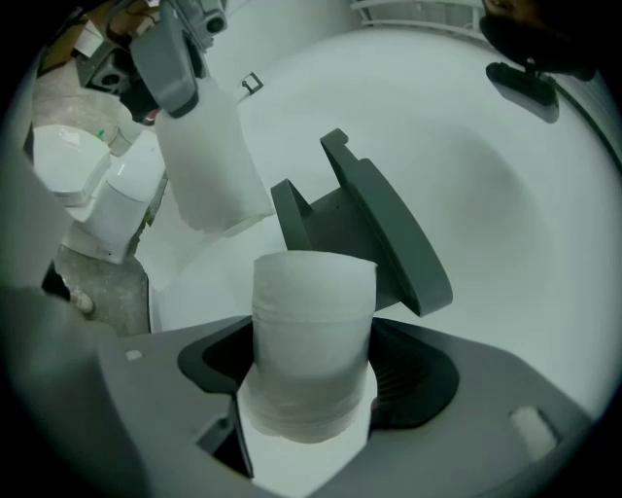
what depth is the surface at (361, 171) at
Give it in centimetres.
9.3 centimetres.
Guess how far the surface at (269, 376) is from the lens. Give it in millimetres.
57 millimetres.
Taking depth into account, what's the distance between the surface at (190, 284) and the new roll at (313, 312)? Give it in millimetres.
392 millimetres.
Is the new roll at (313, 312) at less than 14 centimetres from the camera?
Yes.
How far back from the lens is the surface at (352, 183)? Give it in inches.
3.7 inches.
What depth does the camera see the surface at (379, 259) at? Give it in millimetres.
159 millimetres.
